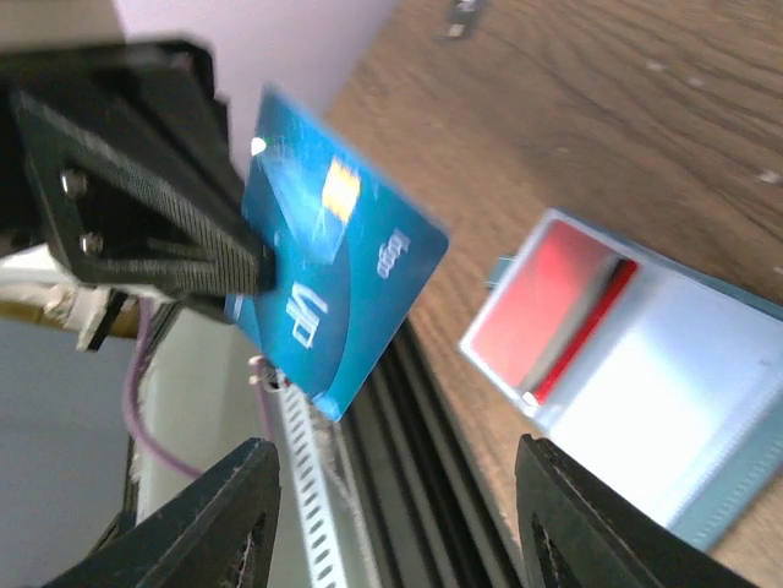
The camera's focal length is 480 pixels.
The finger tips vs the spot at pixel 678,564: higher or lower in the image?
higher
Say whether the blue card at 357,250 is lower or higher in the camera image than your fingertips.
higher
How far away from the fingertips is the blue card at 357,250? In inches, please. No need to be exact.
roughly 2 in
